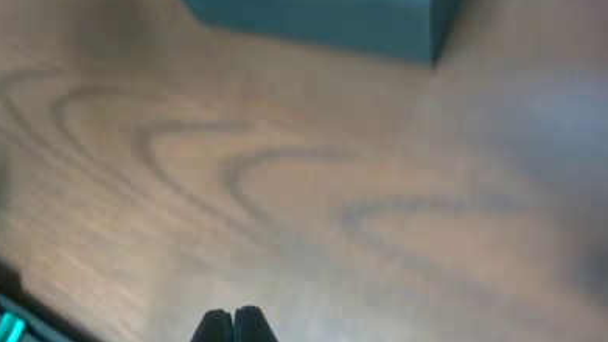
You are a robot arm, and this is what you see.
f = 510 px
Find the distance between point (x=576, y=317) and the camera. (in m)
Roughly 0.308 m
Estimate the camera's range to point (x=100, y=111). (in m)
Roughly 0.447 m
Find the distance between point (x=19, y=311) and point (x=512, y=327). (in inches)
Roughly 13.8 in
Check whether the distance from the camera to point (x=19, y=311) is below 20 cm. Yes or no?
No
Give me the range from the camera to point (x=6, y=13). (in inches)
Roughly 21.0 in
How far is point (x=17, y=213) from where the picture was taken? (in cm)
Roughly 43.3 cm
